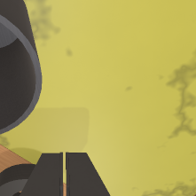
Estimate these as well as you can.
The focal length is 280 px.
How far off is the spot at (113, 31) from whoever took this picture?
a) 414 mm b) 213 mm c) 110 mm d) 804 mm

b

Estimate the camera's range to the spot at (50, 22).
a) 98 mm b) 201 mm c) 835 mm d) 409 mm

b

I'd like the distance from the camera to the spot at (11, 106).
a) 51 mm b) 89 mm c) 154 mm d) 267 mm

c

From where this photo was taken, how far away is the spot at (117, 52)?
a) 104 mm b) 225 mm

b

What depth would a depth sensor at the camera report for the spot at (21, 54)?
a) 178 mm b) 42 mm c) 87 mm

a

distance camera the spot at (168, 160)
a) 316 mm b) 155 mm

a

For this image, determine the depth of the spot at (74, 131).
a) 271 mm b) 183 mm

a

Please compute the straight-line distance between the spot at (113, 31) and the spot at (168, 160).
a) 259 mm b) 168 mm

b

